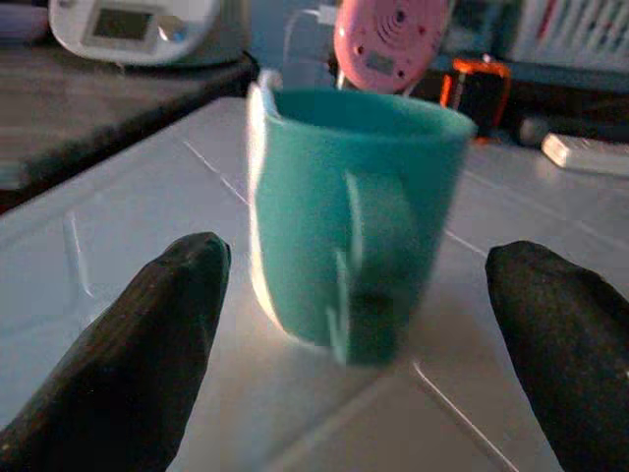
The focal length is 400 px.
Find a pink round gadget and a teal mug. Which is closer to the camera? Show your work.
Pink round gadget: at (387, 39), depth ~ 46.7 cm
Teal mug: at (355, 169), depth ~ 10.5 cm
Compare the depths: 10.5 < 46.7
Answer: teal mug
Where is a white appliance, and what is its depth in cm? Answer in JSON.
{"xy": [123, 31], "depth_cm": 61.6}
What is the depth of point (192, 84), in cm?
59.6
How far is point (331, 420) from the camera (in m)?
0.14
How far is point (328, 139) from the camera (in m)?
0.10
